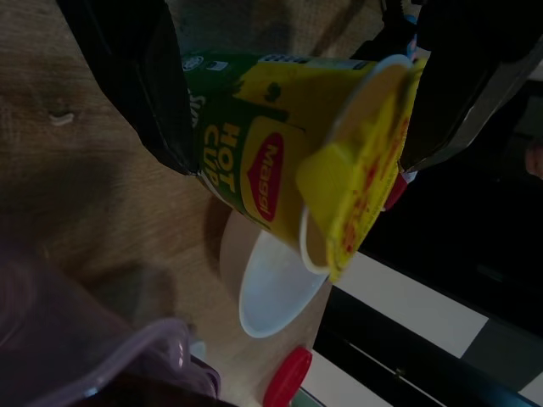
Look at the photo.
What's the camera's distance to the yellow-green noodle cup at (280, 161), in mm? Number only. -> 106
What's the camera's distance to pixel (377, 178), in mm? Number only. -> 113
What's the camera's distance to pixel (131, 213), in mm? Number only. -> 194
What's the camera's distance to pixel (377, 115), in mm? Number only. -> 93
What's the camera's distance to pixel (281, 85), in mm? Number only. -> 111
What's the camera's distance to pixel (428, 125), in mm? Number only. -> 86
